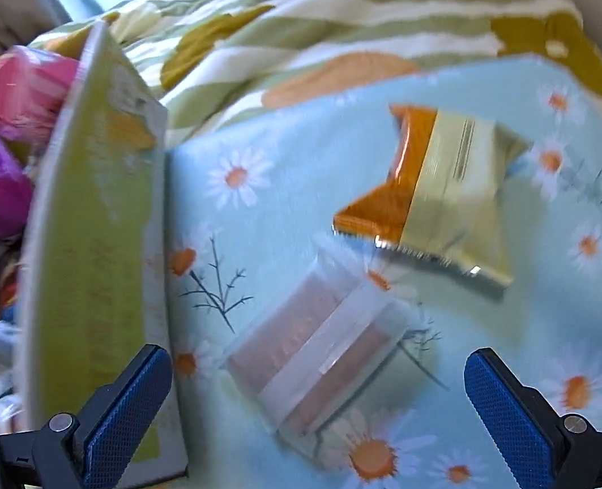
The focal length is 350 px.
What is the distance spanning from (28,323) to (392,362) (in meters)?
0.182

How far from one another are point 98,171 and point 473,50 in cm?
61.1

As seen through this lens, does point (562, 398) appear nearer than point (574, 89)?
Yes

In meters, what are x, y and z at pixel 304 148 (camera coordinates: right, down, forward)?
(0.003, -0.072, 0.255)

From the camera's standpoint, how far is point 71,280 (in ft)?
0.451

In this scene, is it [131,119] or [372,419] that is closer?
[372,419]

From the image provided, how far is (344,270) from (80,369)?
150 mm

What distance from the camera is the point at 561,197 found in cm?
19.4

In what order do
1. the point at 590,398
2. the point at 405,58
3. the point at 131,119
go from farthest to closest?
the point at 405,58, the point at 131,119, the point at 590,398

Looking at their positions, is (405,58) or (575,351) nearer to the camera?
(575,351)

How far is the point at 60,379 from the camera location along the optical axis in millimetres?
113

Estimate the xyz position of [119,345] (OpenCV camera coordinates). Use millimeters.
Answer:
(-97, 53, 162)

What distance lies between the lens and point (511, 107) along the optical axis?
0.761ft

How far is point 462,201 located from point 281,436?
0.161m

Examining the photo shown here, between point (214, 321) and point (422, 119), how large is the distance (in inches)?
6.96

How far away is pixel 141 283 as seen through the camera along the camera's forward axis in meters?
0.200

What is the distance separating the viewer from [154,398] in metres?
0.092

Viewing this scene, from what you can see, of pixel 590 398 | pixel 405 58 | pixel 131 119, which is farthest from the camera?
pixel 405 58

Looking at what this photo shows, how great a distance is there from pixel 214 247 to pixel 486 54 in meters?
0.570

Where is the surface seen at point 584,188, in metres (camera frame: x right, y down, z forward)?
(0.208, -0.043, 0.192)

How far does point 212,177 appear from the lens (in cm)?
26.4

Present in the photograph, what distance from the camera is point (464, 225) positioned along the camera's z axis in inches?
6.16

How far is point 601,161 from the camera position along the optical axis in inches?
7.65
